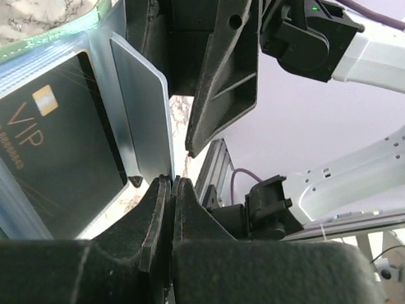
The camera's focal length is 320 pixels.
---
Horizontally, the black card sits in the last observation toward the left.
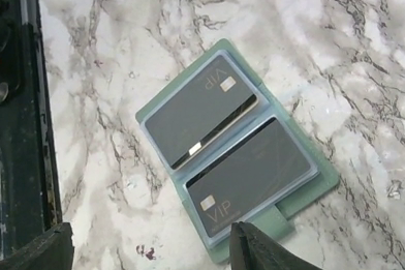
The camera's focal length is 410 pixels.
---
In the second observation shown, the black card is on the right.
